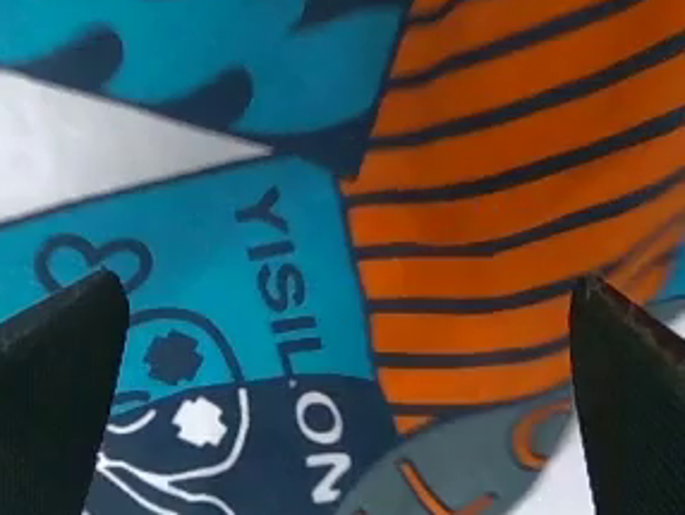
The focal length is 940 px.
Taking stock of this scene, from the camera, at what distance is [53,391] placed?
0.12 metres

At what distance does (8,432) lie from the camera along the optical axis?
106 mm

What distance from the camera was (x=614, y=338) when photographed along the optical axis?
11.9 cm

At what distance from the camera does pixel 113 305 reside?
0.485 feet

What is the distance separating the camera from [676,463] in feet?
0.31

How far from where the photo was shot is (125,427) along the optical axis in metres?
0.22

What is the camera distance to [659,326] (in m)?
0.12

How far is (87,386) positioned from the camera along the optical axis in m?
0.13

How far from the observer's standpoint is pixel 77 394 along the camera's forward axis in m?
0.13
